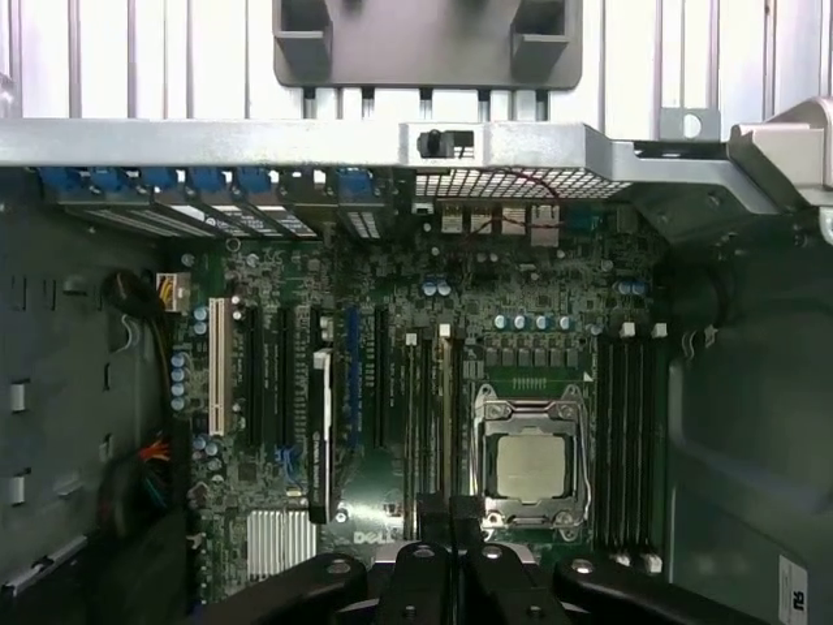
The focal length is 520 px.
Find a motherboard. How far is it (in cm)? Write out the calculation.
Location: (484, 402)
Edge pixels: (181, 420), (660, 368)
Size in the image = sqrt((660 - 181)**2 + (420 - 368)**2) = 482 px
Physical size ~ 31.1 cm
Depth = focal length * physical size / size in the image = 520 * 31.1 / 482 = 33.6 cm
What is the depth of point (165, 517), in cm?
28.9
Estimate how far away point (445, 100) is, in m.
0.350
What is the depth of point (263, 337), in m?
0.331
